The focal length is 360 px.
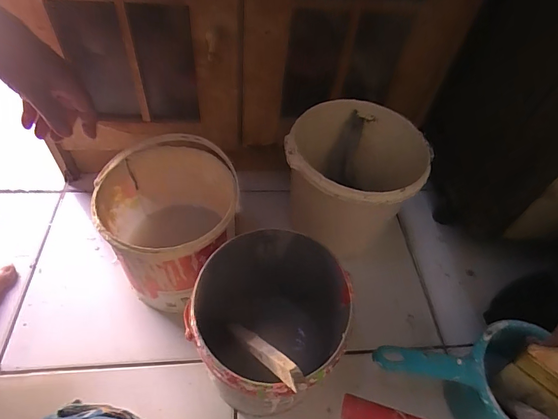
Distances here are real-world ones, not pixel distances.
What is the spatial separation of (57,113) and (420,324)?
589 millimetres

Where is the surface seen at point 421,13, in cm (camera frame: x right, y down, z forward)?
(20.6, -28.3, 52.0)

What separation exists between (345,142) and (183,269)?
0.356 metres

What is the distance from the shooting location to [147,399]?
480mm

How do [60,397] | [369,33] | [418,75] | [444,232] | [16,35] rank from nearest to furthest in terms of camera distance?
[16,35]
[60,397]
[369,33]
[418,75]
[444,232]

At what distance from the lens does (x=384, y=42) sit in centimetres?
56.4

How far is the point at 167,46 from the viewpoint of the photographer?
0.557m

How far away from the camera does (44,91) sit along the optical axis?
1.228 ft

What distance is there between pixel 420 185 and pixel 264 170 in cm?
32.3

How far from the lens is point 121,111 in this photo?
1.969 ft

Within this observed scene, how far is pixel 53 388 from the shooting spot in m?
0.475

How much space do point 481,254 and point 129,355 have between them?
603mm

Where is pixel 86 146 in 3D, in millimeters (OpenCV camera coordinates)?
(-328, -107, 613)

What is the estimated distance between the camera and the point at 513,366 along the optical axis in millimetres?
420

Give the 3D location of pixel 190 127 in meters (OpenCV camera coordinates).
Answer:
(-0.151, -0.141, 0.617)

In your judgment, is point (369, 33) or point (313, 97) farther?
point (313, 97)

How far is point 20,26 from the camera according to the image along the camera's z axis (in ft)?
1.078

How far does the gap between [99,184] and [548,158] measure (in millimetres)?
635

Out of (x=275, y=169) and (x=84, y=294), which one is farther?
(x=275, y=169)

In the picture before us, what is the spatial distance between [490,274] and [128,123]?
0.677 m

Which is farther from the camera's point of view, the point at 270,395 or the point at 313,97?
the point at 313,97

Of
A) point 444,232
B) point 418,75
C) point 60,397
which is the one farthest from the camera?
point 444,232

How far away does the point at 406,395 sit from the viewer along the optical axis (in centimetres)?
52.1
